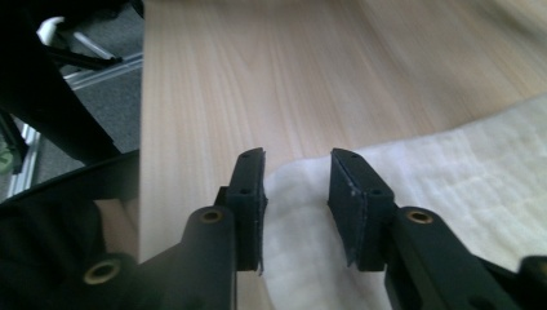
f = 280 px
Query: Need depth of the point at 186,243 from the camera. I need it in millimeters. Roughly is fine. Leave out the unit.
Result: 60
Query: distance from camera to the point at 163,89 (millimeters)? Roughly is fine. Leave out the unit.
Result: 175
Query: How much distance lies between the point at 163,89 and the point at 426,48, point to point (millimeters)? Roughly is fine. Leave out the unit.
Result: 156
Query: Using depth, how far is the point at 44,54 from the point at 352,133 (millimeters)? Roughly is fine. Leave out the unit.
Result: 295
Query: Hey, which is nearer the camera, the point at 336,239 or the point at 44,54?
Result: point at 336,239
